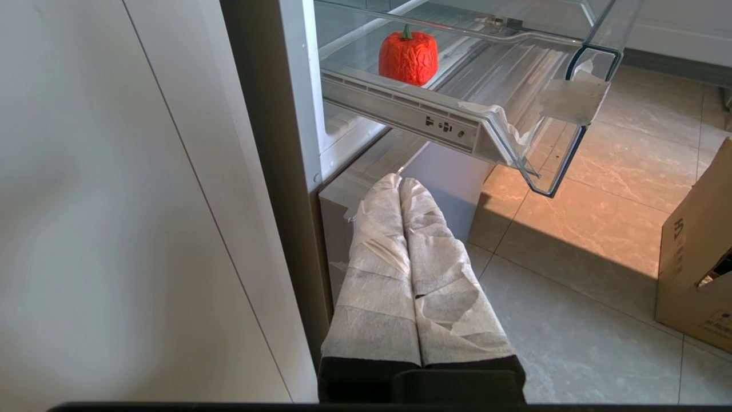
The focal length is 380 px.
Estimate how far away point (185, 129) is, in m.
0.289
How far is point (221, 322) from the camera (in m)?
0.430
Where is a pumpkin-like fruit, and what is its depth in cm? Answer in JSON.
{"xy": [408, 53], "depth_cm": 45.7}
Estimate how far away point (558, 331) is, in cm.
114.7
